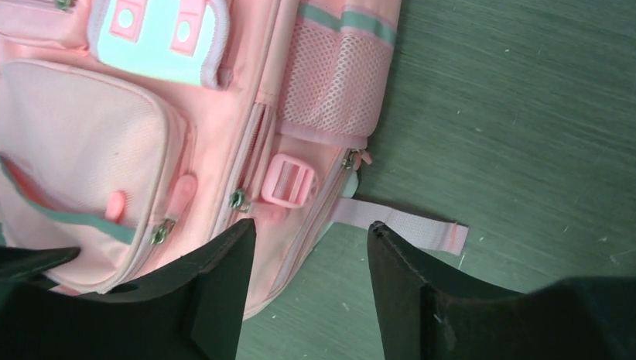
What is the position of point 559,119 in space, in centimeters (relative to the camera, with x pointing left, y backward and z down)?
(-18.7, -25.8, -4.7)

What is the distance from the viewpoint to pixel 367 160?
29.1 cm

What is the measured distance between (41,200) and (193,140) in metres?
0.143

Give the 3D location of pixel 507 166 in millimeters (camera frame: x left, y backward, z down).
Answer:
(-153, -270, -11)

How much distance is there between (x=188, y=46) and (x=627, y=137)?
318 millimetres

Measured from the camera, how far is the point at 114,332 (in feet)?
0.166

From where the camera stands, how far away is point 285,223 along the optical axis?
24.1 centimetres

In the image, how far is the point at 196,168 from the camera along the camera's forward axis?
217 mm

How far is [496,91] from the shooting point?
26.8 centimetres

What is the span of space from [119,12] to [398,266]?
0.252 metres

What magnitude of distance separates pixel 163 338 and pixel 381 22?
230 millimetres

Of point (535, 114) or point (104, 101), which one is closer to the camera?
point (104, 101)

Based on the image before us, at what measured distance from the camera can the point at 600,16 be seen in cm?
24.6

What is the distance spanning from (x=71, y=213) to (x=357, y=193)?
22.3 centimetres

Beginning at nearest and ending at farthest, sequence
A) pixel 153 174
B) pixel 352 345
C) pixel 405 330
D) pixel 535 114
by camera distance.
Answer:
pixel 405 330, pixel 153 174, pixel 535 114, pixel 352 345

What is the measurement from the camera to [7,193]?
0.896 ft

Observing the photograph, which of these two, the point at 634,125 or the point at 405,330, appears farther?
the point at 634,125

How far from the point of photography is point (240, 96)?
0.695 ft

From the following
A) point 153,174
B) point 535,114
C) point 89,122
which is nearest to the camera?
point 153,174

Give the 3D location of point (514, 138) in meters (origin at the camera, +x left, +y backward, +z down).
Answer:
(-0.157, -0.267, -0.033)

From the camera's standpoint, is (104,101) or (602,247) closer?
(104,101)

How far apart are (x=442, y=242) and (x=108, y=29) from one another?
0.305m

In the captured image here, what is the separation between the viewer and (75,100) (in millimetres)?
242
